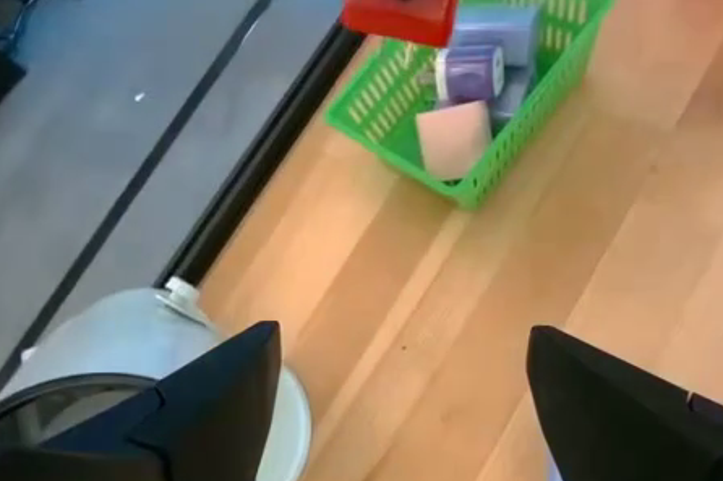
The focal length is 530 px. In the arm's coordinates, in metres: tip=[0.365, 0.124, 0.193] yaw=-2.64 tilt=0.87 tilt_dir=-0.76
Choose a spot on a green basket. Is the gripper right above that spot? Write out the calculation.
Green basket: at (480, 70)
Spot straight below the gripper: (505, 450)
Gap right in the picture ≈ 0.019 m, ignoring height (the point only appears left of the landing spot because of the viewpoint)
Gap up in the picture ≈ 0.203 m
Picture right, in the arm's axes = (cos(yaw), sin(yaw)) = (cos(-2.64), sin(-2.64)) = (-0.877, -0.481)
Picture up, in the arm's axes = (-sin(yaw), cos(yaw)) = (0.481, -0.877)
Move = gap right × picture right + gap up × picture up = 0.019 × (-0.877, -0.481) + 0.203 × (0.481, -0.877) = (0.081, -0.187) m
Goal = tip + move = (0.365, 0.124) + (0.081, -0.187) = (0.446, -0.063) m
Length of the move = √(0.081² + (-0.187)²) = 0.204 m
Lined up (within 0.02 m)? 0.204 ≥ 0.02, so no
